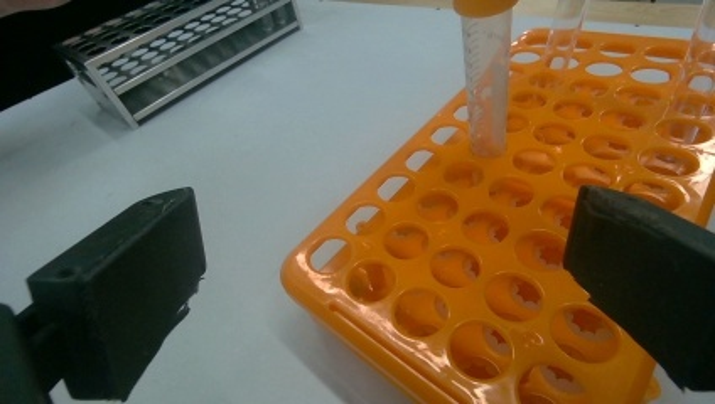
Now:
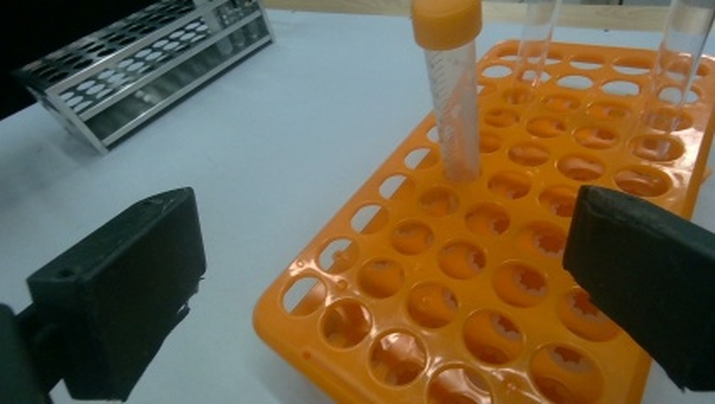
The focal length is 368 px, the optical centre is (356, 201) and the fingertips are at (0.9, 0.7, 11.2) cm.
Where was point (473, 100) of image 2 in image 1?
[504, 76]
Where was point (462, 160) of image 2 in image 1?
[489, 136]
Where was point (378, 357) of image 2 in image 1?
[401, 314]
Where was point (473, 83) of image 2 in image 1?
[505, 59]
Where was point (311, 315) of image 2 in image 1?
[337, 273]
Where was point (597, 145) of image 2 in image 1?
[624, 129]
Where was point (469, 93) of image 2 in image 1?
[501, 68]
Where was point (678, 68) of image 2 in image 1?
[709, 57]
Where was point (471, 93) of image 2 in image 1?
[503, 69]
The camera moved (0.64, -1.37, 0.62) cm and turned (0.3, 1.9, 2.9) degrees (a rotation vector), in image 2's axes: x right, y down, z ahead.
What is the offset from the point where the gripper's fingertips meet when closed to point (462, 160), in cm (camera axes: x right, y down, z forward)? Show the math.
Same point in image 1: (489, 136)
Lens distortion: small
Corrected for the turn = (489, 136) rotated by (-0.3, -1.9, -2.9) degrees = (472, 132)
Shift in y = 132 - 160 = -28 px
Pixels from centre = 132 - 201 = -69 px
Depth = (focal length · move down - pixels from centre · move ahead) / shift = (368 · (-1.37) - (-69) · 0.62) / (-28) = (-504.16 - (-42.78)) / (-28) = -461.38 / (-28) = 16.5 cm
Right of the camera = (x - centre x) · depth / focal length = (462 - 356) · 16.5 / 368 = 4.8 cm
Down from the camera = (y - centre y) · depth / focal length = (160 - 201) · 16.5 / 368 = -1.8 cm
Offset = (right, down, depth) - fingertips = (4.8, -1.8, 16.5) - (0.9, 0.7, 11.2) = (3.9, -2.5, 5.3) cm
Would closing now pinch that exact spot? no
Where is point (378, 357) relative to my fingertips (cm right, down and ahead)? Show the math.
Same point in image 1: (401, 314)
Lens distortion: small
Corrected for the turn = (401, 314) rotated by (-0.3, -1.9, -2.9) degrees = (394, 314)
Shift in y = 314 - 357 = -43 px
Pixels from centre = 314 - 201 = 113 px
Depth = (focal length · move down - pixels from centre · move ahead) / shift = (368 · (-1.37) - 113 · 0.62) / (-43) = (-504.16 - 70.06) / (-43) = -574.22 / (-43) = 13.4 cm
Right of the camera = (x - centre x) · depth / focal length = (378 - 356) · 13.4 / 368 = 0.8 cm
Down from the camera = (y - centre y) · depth / focal length = (357 - 201) · 13.4 / 368 = 5.7 cm
Offset = (right, down, depth) - fingertips = (0.8, 5.7, 13.4) - (0.9, 0.7, 11.2) = (-0.1, 5.0, 2.2) cm
Would closing now pinch that exact spot? no
